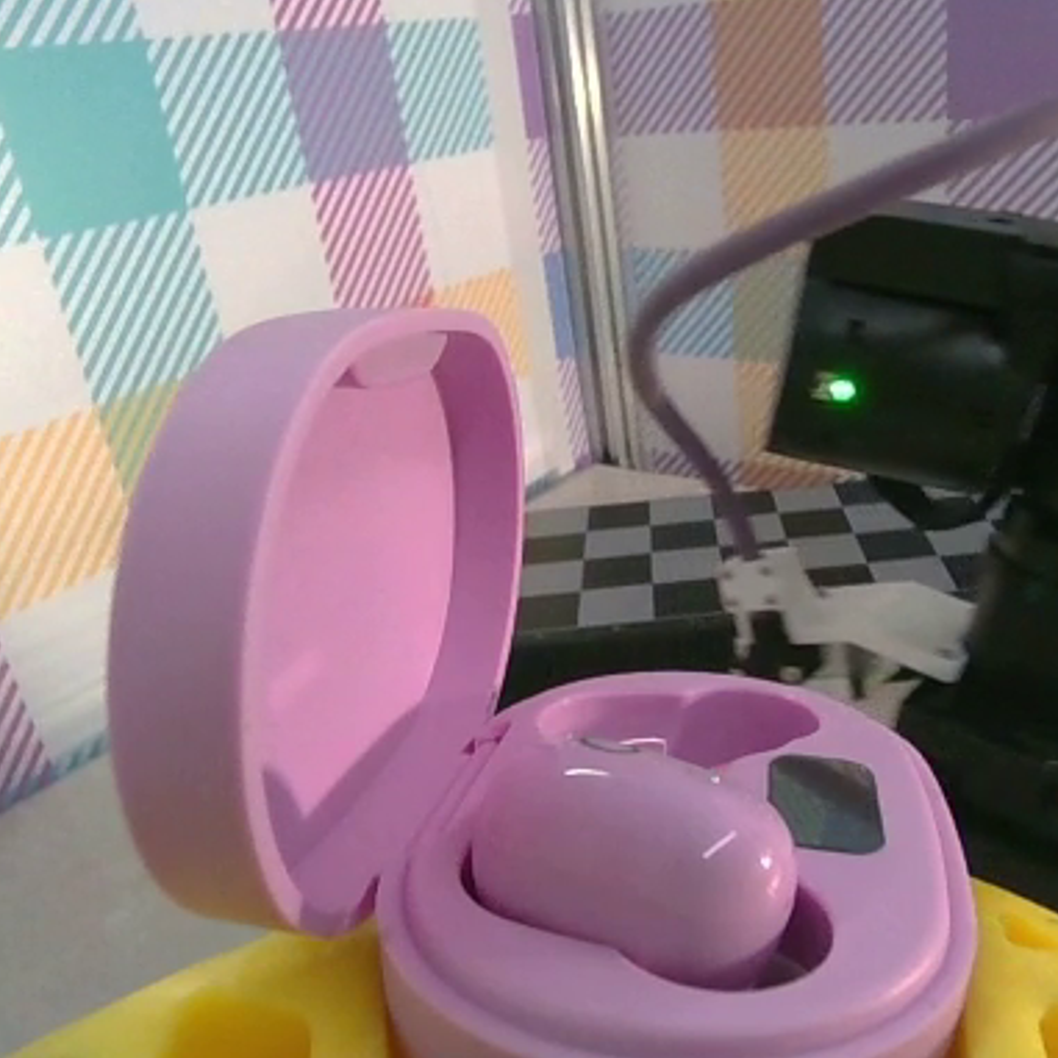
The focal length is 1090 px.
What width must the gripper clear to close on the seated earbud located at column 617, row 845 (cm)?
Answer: I'd estimate 1.2 cm.
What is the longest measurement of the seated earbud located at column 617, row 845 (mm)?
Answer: It comes to about 21 mm.
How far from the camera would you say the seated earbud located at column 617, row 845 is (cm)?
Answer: It's roughly 6.7 cm from the lens.
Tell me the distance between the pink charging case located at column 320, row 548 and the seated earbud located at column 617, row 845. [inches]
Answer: Somewhere around 1.2 in.
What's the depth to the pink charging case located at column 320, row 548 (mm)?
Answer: 77 mm, roughly.
